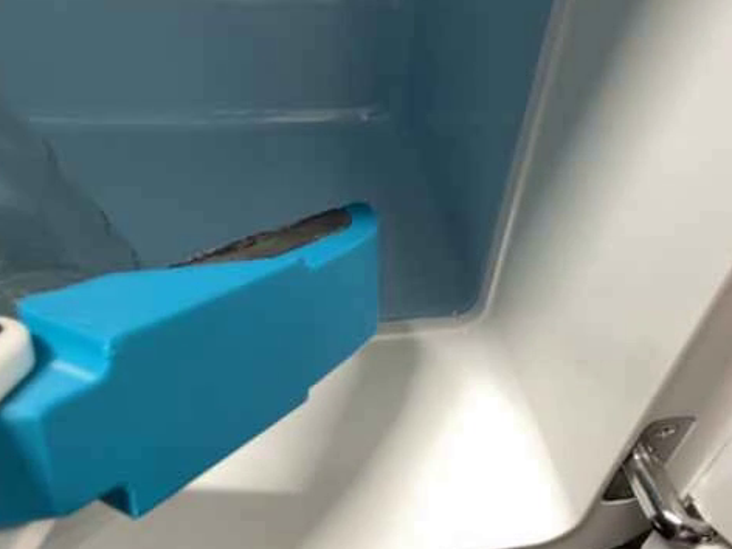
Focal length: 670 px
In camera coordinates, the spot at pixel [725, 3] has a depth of 11.2 centimeters.
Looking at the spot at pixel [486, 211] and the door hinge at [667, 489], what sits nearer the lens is the door hinge at [667, 489].
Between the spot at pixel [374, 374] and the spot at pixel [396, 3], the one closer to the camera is the spot at pixel [374, 374].
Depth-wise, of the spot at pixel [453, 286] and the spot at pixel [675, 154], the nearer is the spot at pixel [675, 154].
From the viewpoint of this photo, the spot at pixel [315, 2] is 28.8 centimeters away.
